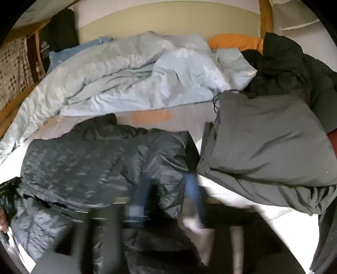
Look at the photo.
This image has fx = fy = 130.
Q1. What's the z-distance of the grey garment seen at x=269, y=143 from the camera? Tell me briefly.
A1. 0.146 meters, roughly.

Q2. Can you tell how far the point at x=102, y=48 is from the camera? Tell me briefly.
A2. The point at x=102, y=48 sits about 0.515 meters away.

Q3. Which one is closer to the lens, the point at x=246, y=128 or the point at x=97, y=147, in this image? Tell me briefly.
A3. Going with the point at x=246, y=128.

Q4. Of the point at x=210, y=161 and the point at x=68, y=102, which lies nearer to the camera? Tell me briefly.
A4. Closer: the point at x=210, y=161

